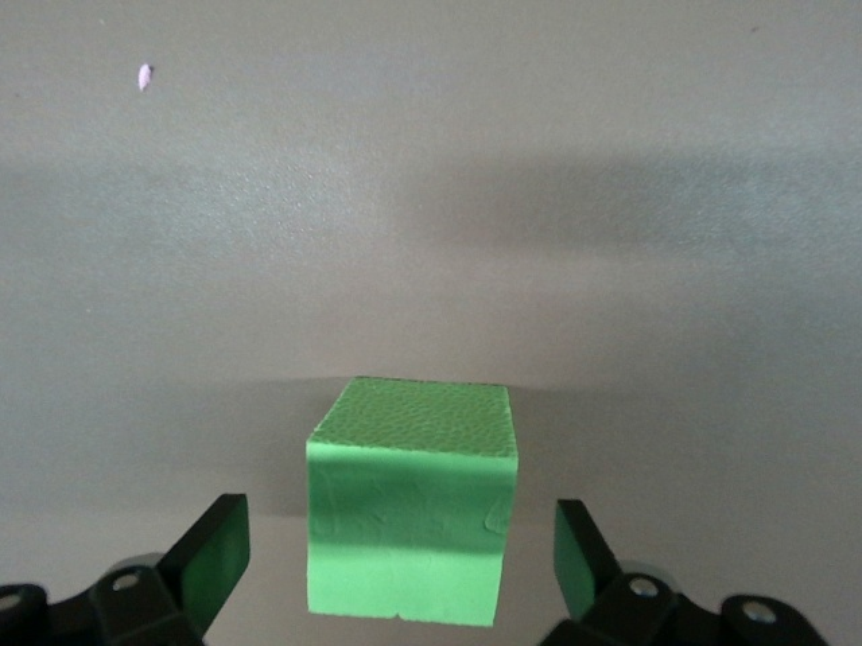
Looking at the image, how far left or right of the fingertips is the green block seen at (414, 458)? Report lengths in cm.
Right by 0.4 centimeters

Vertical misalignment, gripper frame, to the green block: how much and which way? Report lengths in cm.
Up by 2.6 centimeters

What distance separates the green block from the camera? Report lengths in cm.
Roughly 15.0 centimeters

